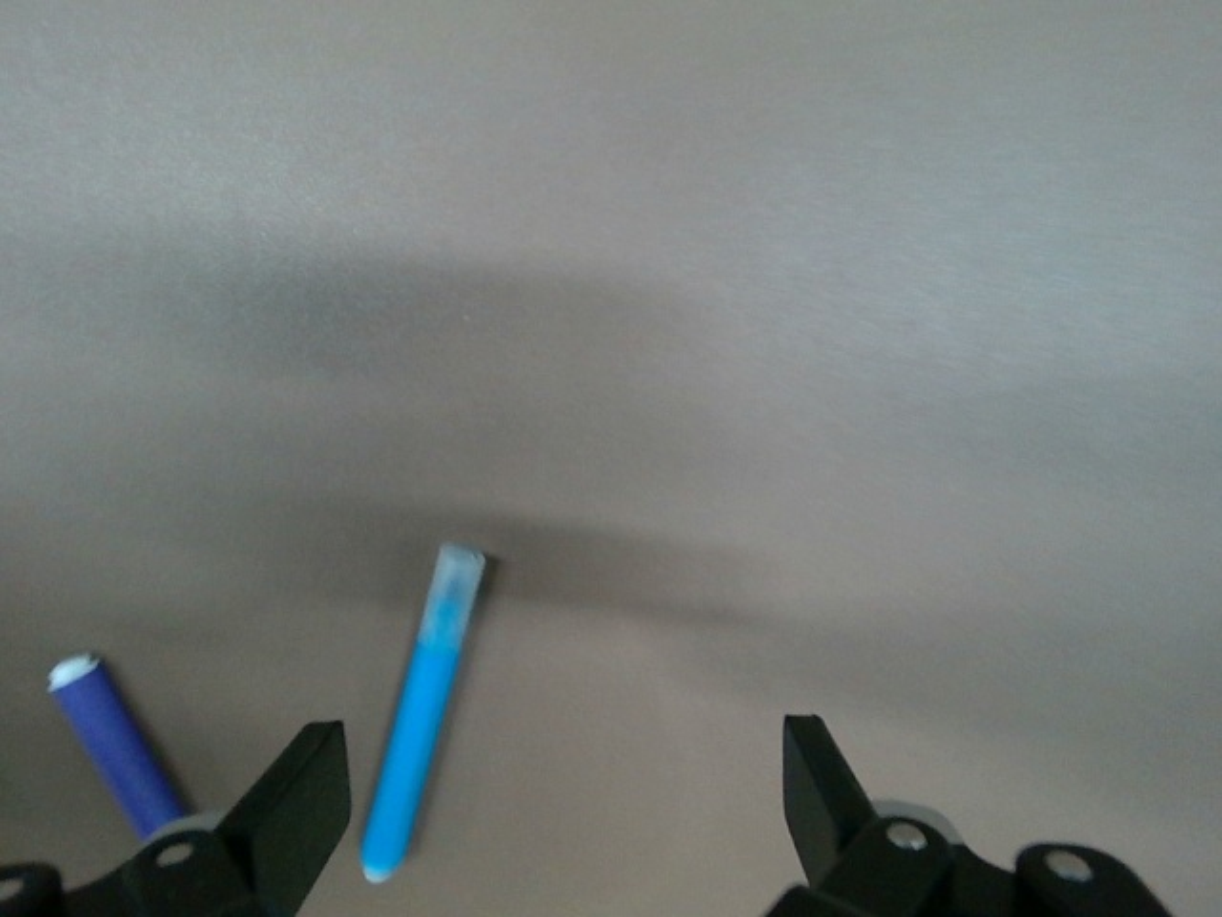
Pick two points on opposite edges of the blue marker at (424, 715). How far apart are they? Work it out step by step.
Real span ≈ 1.7 cm
Edge pixels: (395, 708), (443, 721)
Apparent span = √((443 - 395)² + (721 - 708)²) = 50 px
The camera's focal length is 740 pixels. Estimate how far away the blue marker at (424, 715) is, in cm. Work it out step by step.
Distance from the camera = focal length · real span / apparent span = 740 · 1.7 / 50 = 25.2 cm
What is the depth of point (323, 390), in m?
0.242
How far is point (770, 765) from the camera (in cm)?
26.2
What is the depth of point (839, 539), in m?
0.242
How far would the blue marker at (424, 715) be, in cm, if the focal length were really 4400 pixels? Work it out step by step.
Distance from the camera = focal length · real span / apparent span = 4400 · 1.7 / 50 = 149.6 cm
